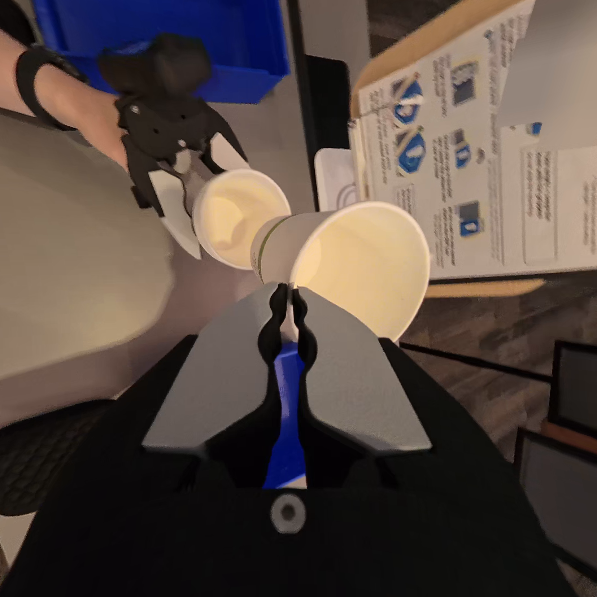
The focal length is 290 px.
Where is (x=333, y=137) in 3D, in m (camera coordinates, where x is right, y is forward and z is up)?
(0.067, 0.593, 0.313)

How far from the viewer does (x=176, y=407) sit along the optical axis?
68mm

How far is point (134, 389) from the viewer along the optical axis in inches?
2.86

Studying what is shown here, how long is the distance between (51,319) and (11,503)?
0.249 metres

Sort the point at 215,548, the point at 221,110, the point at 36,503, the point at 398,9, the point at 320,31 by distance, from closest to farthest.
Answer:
the point at 215,548, the point at 36,503, the point at 221,110, the point at 320,31, the point at 398,9

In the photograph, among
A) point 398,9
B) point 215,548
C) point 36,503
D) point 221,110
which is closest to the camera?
point 215,548

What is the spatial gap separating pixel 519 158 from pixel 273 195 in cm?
28.2

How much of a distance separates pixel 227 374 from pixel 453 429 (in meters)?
0.057

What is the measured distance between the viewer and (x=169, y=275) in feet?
1.518

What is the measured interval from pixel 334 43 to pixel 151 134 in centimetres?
51.0

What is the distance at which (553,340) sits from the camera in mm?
2473

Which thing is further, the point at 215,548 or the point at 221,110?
the point at 221,110

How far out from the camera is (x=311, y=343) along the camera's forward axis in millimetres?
94

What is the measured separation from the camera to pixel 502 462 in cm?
6.0

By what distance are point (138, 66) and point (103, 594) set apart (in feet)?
0.896

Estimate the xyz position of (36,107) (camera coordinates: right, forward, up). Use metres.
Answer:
(-0.260, 0.289, 0.187)

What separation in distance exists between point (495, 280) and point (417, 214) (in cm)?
13.4

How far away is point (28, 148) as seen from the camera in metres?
0.381

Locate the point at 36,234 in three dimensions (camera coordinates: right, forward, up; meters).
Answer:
(-0.355, 0.386, 0.085)

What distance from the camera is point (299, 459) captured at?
20.24 inches

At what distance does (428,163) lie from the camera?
0.402 m

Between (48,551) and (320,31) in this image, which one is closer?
(48,551)

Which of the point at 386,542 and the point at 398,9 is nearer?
the point at 386,542
